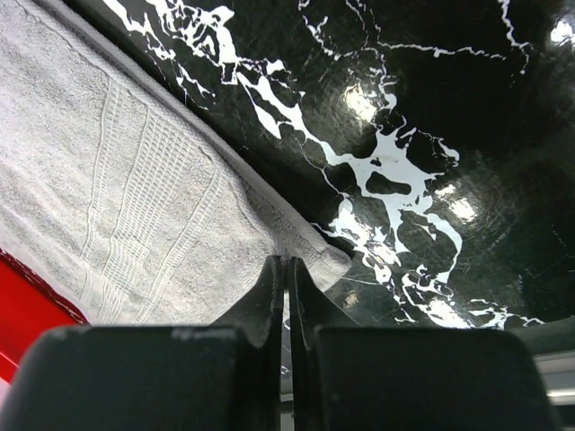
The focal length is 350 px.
(1) What is the current distance between the fingertips and the grey cloth @ <127, 208>?
Solution: 12.3 centimetres
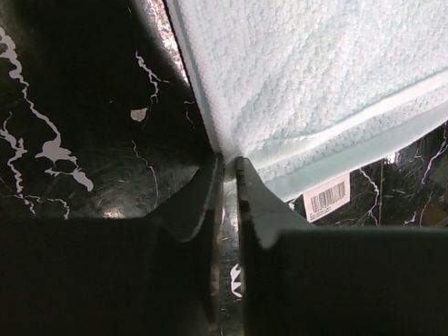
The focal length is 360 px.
(2) What is the current distance between the fingertips and the white label @ <327, 197>?
Solution: 7.8 centimetres
